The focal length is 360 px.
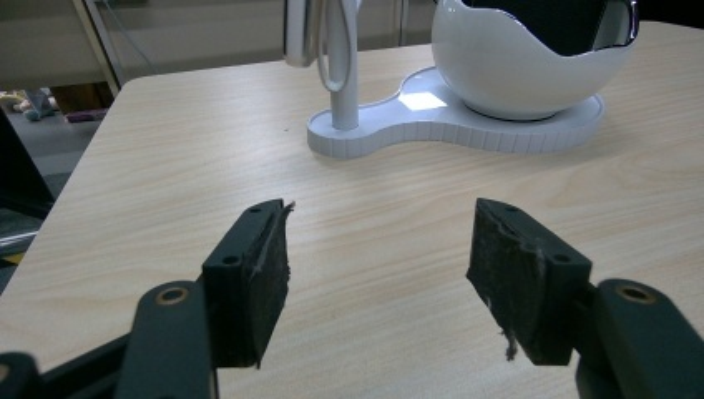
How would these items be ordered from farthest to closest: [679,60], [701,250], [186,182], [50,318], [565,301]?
[679,60], [186,182], [701,250], [50,318], [565,301]

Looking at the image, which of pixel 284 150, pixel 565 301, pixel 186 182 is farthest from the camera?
pixel 284 150

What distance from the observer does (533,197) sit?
22.1 centimetres

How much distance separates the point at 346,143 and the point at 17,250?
1218mm

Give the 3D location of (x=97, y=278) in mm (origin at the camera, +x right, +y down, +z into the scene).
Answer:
(-124, 38, 174)

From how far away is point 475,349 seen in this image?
5.59 inches

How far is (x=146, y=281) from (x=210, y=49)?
132.5 centimetres

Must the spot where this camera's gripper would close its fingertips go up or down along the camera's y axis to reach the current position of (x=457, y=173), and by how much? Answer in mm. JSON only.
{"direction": "up", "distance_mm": 25}

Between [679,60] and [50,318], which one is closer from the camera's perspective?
[50,318]

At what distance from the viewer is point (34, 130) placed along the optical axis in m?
1.575

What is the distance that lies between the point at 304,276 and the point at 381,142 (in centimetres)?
13.0

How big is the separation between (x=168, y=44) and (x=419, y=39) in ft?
3.278

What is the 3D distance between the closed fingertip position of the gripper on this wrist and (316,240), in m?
0.086

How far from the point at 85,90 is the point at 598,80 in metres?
1.958

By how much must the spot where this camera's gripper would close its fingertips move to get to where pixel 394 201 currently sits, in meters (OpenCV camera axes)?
(0.016, -0.006, 0.106)

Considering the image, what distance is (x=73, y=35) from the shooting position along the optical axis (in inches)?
45.29

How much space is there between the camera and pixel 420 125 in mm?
270

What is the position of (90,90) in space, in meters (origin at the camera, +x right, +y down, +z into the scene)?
(-1.169, -0.487, 1.597)

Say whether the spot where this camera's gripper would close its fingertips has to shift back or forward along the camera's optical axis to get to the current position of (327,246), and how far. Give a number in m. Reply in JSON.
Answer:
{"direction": "forward", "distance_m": 0.075}

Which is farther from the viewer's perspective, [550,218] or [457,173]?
[457,173]

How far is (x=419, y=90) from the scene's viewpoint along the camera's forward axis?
0.317 meters

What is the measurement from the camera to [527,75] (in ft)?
0.738

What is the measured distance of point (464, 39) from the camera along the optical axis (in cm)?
23.4

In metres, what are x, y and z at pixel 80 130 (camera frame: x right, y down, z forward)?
(-1.199, -0.305, 1.577)

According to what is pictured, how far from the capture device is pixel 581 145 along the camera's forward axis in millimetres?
272

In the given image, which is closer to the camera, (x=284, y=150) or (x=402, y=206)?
(x=402, y=206)
